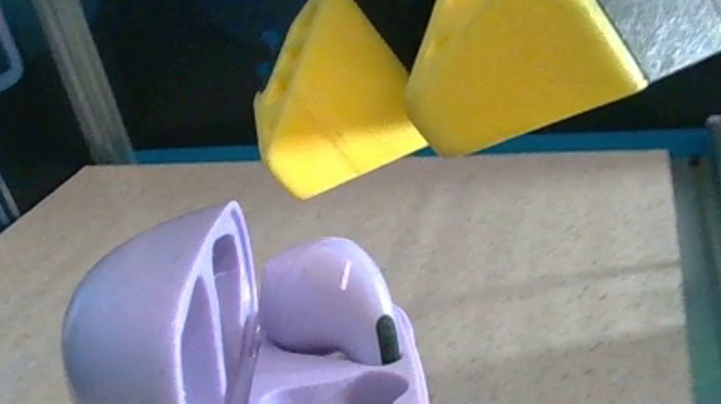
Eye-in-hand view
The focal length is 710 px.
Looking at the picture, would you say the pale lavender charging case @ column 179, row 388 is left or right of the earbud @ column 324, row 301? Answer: left
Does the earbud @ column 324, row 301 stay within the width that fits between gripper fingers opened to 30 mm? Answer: yep
